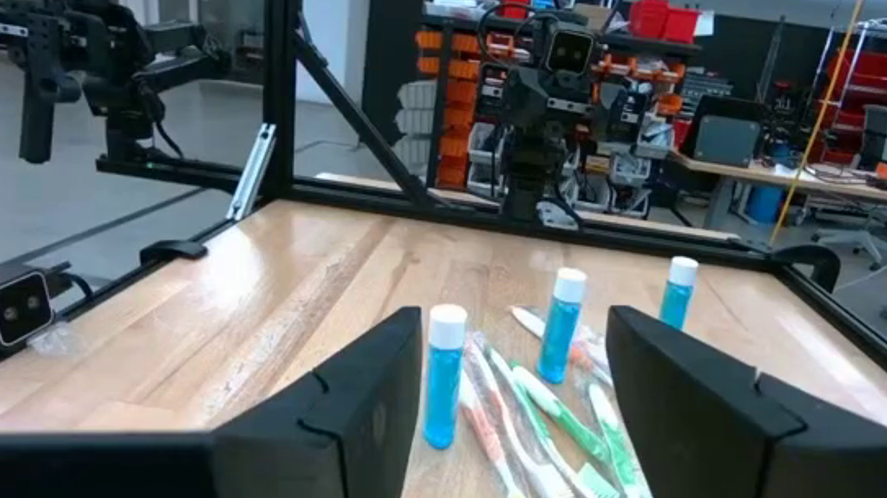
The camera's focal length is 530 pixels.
To be level with the white cap @ 448,324, the gripper must still advance 180 mm.
The off-center distance of the white cap @ 448,324 from the gripper centerline is 20 mm left.
